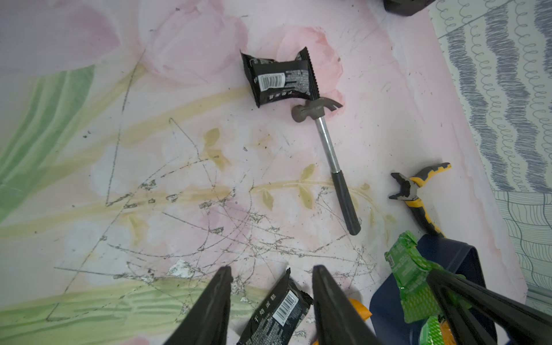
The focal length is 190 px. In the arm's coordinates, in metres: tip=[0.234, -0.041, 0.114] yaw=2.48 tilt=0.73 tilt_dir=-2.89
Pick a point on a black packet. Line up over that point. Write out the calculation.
Black packet: pixel (280, 313)
Spot straight below the gripper: (222, 234)
Offset right in the picture ≈ 0.052 m
Offset up in the picture ≈ -0.071 m
Picture right, in the arm's axes = (cos(yaw), sin(yaw)) = (cos(2.48), sin(2.48)) = (-0.789, 0.614)
Picture up, in the arm's axes = (-sin(yaw), cos(yaw)) = (-0.614, -0.789)
Move = offset right * picture right + offset up * picture up = 0.052 * (-0.789, 0.614) + (-0.071) * (-0.614, -0.789) = (0.003, 0.088) m
Target = tip + move = (0.234, -0.041) + (0.003, 0.088) = (0.237, 0.047) m
Distance to move = sqrt(0.003^2 + 0.088^2) = 0.088 m
Already lined up (within 0.02 m)? 0.088 >= 0.02, so no
